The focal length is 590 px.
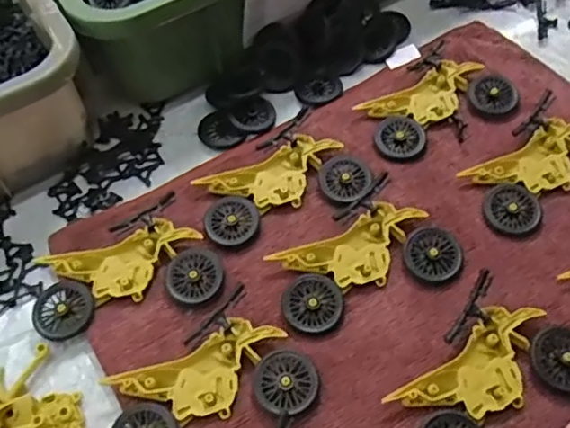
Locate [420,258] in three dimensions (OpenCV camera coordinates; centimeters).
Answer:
(8.7, 2.8, 37.9)

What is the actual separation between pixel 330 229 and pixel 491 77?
0.592 feet

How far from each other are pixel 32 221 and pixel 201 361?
0.561 feet

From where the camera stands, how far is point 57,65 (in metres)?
0.37

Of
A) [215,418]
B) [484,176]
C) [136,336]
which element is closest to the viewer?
[215,418]

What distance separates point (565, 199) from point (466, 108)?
0.329 ft

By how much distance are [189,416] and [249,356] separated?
0.05m

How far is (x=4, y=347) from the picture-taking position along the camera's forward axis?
1.222ft

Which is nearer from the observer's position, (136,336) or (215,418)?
(215,418)

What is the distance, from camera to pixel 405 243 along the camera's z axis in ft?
1.27

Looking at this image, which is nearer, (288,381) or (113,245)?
(288,381)

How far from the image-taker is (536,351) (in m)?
0.34

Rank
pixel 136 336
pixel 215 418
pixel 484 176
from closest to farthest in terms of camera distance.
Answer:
pixel 215 418, pixel 136 336, pixel 484 176

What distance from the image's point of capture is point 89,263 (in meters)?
0.39

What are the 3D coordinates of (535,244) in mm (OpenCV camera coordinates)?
(164, 20, 387)

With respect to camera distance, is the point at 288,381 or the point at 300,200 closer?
the point at 288,381

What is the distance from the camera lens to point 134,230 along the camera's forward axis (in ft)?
1.30

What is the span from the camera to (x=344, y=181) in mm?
414

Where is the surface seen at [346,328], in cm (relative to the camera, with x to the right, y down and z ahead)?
(3.8, 7.0, 36.2)

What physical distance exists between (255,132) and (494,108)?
0.18 metres

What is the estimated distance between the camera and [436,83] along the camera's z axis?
1.518ft

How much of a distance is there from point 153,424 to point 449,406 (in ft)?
0.54

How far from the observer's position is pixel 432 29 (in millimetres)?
510
